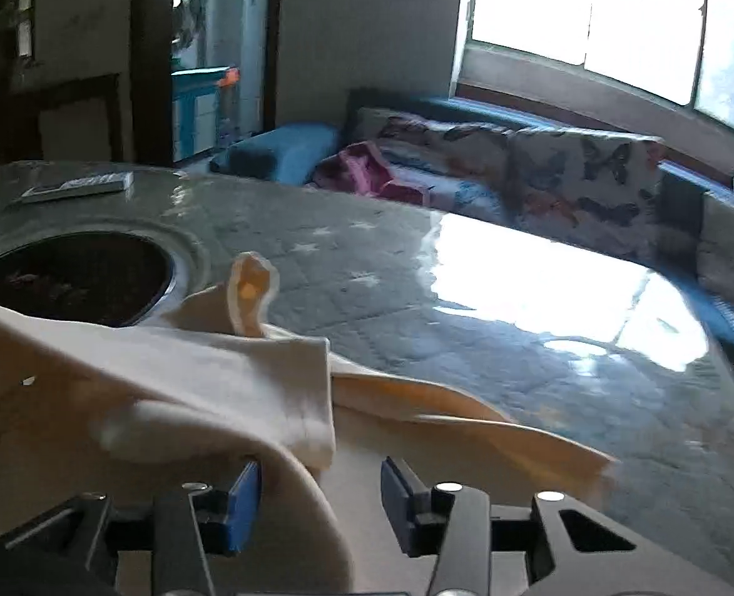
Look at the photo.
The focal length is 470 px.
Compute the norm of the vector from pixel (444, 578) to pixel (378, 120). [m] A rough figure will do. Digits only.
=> 1.8
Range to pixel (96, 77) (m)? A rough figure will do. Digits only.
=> 2.0
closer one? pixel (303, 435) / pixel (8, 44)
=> pixel (303, 435)
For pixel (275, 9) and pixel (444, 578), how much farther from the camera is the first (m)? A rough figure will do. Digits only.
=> 1.7
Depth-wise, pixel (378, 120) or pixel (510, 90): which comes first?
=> pixel (378, 120)
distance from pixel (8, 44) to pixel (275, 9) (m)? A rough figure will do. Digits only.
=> 2.3
